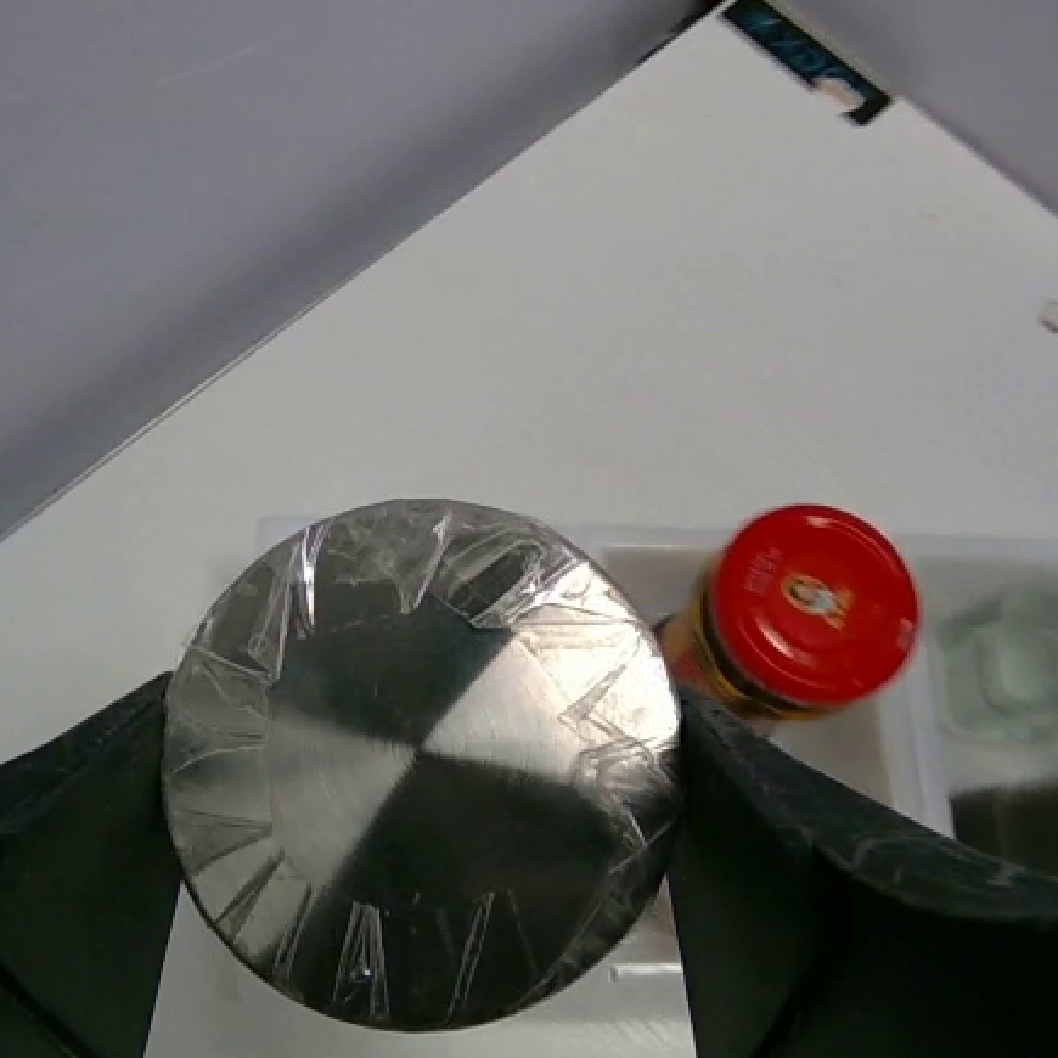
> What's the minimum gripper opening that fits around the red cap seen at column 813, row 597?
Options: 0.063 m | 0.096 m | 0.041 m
0.063 m
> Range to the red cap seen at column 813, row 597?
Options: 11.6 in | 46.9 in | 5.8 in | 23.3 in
11.6 in
